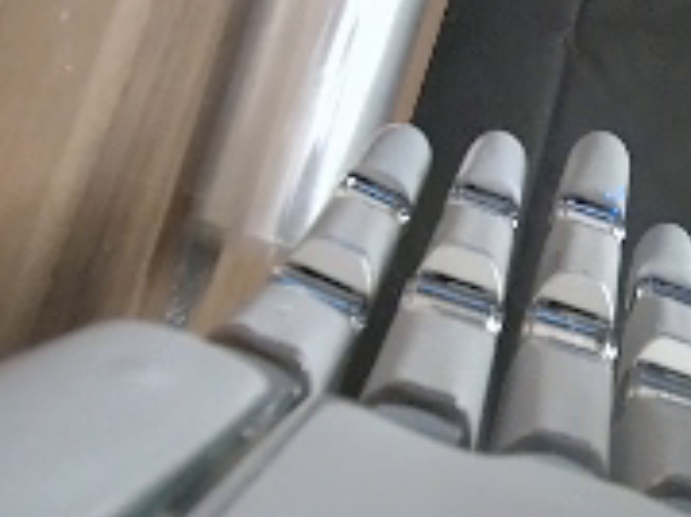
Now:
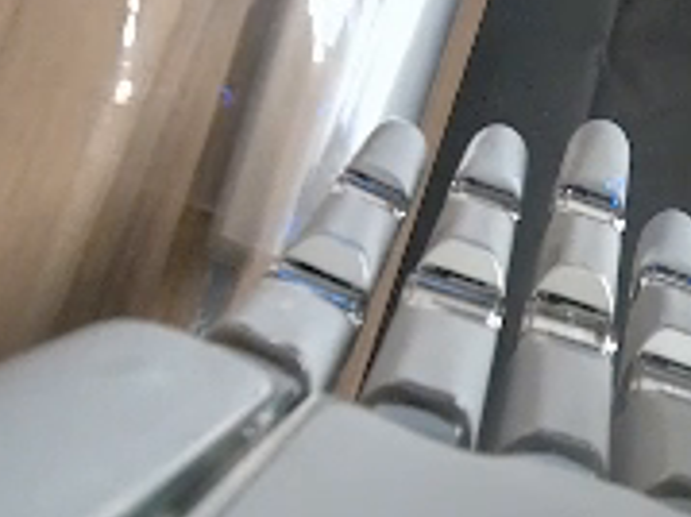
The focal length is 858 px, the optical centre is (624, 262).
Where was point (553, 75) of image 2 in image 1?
[520, 61]
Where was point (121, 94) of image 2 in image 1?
[96, 97]
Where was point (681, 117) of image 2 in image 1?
[647, 101]
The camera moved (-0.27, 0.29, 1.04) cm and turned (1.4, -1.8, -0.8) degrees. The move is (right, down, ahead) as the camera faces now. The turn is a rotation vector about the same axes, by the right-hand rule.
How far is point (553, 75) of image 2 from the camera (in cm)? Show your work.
Same point in image 1: (520, 61)
Lens distortion: small, but non-square pixels can throw off triangulation
Depth ≈ 57.0 cm
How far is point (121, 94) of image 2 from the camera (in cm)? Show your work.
Same point in image 1: (96, 97)
Lens distortion: small, but non-square pixels can throw off triangulation
Depth ≈ 18.2 cm
